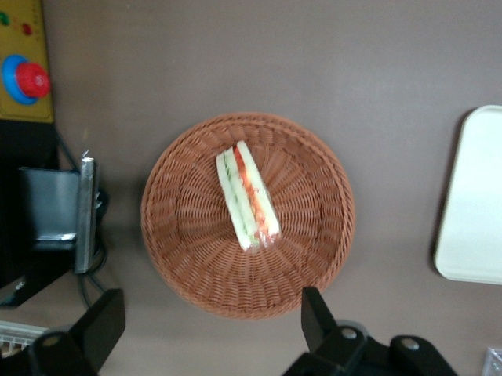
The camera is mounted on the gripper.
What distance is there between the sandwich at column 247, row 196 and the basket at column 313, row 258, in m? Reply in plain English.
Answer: Taking depth into account, the sandwich at column 247, row 196 and the basket at column 313, row 258 are 0.160 m apart.
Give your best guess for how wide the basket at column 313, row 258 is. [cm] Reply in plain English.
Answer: Measured across, the basket at column 313, row 258 comes to 29.2 cm.
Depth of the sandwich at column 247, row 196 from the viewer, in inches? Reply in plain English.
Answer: Measured from the camera, the sandwich at column 247, row 196 is 14.7 in away.
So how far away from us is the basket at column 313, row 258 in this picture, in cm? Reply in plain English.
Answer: The estimated depth of the basket at column 313, row 258 from the camera is 45.7 cm.
